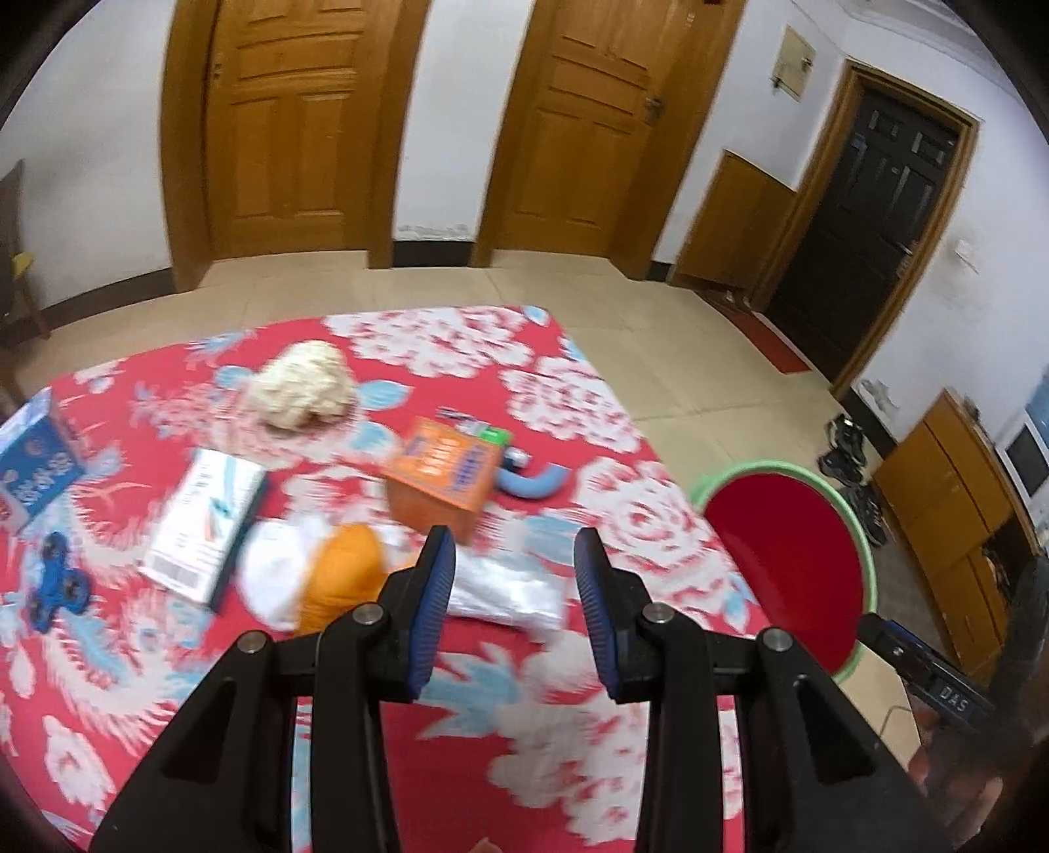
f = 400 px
Measure the width of the orange carton from the image. Tell me briefly. Answer: roughly 0.051 m
How far does the orange carton lie from the point of view of this shot? Tell me briefly. Answer: Its depth is about 0.191 m.
